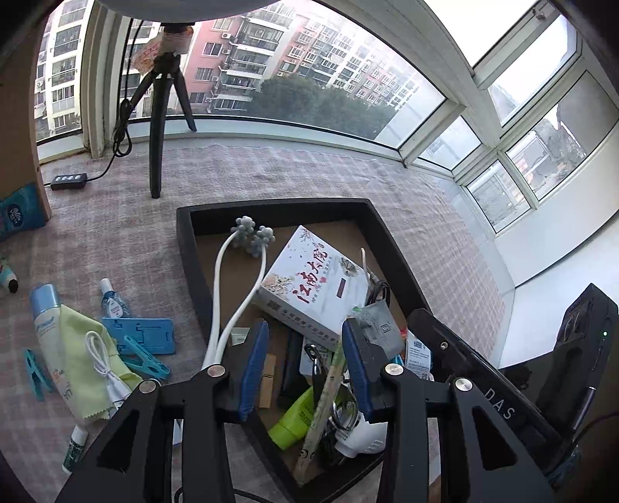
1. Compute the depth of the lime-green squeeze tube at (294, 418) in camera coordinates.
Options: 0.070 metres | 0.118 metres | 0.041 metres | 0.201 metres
0.201 metres
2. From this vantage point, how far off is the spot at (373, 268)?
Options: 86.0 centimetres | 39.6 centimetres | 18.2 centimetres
39.6 centimetres
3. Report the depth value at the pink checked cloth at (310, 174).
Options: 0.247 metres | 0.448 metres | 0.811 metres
0.448 metres
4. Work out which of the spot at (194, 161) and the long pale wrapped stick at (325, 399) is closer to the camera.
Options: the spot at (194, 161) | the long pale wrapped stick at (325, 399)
the long pale wrapped stick at (325, 399)
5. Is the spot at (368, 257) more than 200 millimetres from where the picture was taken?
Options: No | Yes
Yes
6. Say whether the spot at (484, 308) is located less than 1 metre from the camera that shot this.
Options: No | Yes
Yes
